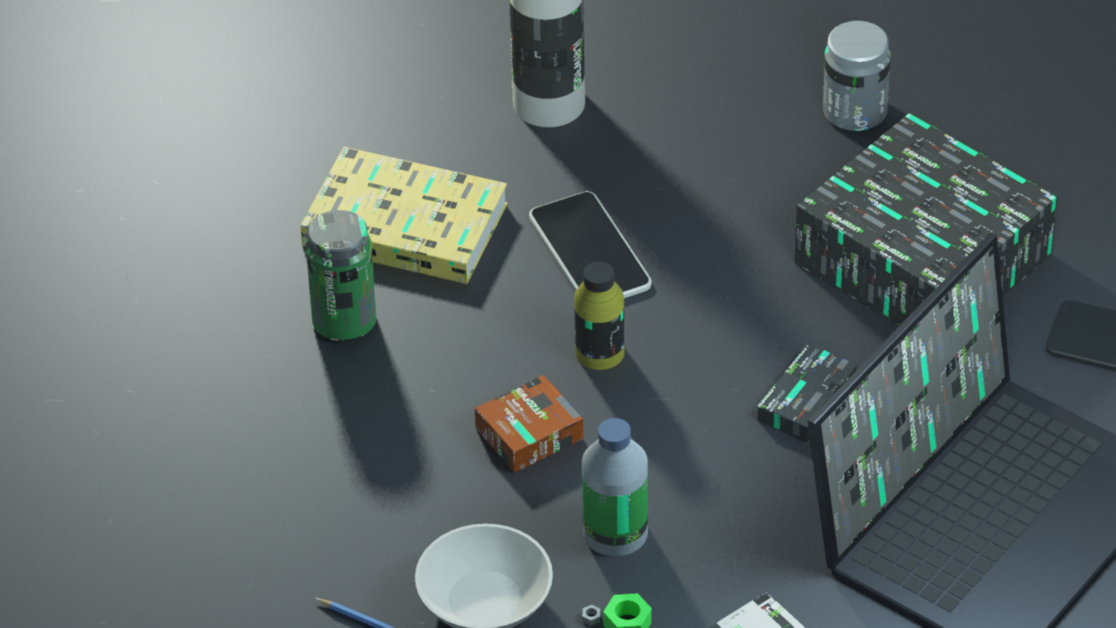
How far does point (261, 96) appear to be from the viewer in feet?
14.185

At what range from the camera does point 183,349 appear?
4066 mm

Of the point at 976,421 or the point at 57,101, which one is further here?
the point at 57,101

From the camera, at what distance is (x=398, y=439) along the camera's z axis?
3.976 m

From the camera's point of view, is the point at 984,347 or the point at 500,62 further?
the point at 500,62

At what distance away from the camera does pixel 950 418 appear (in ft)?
12.877

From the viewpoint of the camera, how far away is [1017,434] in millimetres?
3947

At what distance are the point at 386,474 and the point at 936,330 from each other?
0.548 meters

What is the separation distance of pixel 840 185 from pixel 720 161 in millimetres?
187

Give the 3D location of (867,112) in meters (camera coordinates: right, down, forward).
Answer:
(0.322, -0.209, 4.245)

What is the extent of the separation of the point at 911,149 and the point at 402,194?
52.0cm

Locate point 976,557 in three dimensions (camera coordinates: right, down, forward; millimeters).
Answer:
(393, 229, 3840)

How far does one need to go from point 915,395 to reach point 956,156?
362 millimetres

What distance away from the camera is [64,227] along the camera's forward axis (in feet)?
13.748

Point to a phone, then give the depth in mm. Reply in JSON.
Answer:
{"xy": [588, 241], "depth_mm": 4151}

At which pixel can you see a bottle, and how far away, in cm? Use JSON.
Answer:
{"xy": [615, 491], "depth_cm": 380.0}

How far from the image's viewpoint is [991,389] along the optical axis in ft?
13.040

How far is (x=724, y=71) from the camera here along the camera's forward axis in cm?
433.8
